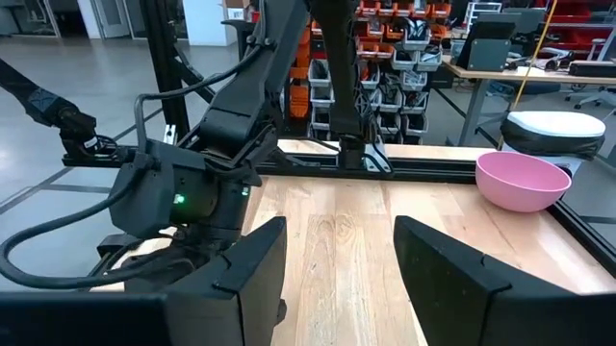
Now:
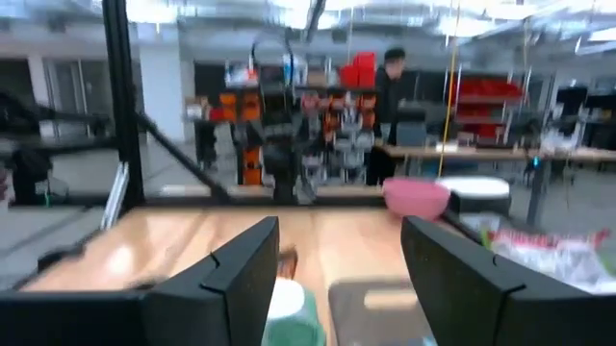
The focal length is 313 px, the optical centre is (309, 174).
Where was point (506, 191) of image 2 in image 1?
[602, 131]
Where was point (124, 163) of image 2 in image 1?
[170, 125]
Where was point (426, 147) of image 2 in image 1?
[507, 69]
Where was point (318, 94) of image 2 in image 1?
[380, 3]
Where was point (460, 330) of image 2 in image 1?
on the gripper
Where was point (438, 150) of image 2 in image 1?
[521, 73]
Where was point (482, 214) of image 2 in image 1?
[562, 158]
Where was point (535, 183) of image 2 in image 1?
out of view
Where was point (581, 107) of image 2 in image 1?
out of view
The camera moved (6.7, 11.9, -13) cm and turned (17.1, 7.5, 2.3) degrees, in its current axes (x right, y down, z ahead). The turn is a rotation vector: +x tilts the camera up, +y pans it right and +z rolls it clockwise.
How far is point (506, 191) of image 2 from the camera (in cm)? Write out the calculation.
Match in image 1: (602, 131)
Lens distortion: small
With the camera's turn undone = (602, 131) rotated by (-17.1, -7.5, -2.3) degrees = (533, 215)
Parallax in x = 533 - 506 = 27 px
Pixels from centre = 533 - 309 = 224 px
Depth = (focal length × move right - pixels from centre × move ahead) / parallax = (313 × 6.7 - 224 × (-13)) / 27 = (2097.1 - (-2912)) / 27 = 5009.1 / 27 = 185.5 cm
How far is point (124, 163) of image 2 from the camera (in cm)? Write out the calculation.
Match in image 1: (170, 125)
Lens distortion: small
With the camera's turn undone = (170, 125) rotated by (-17.1, -7.5, -2.3) degrees = (117, 226)
Parallax in y = 226 - 163 = 63 px
Pixels from centre = 226 - 174 = 52 px
Depth = (focal length × move down - pixels from centre × move ahead) / parallax = (313 × 11.9 - 52 × (-13)) / 63 = (3724.7 - (-676)) / 63 = 4400.7 / 63 = 69.9 cm
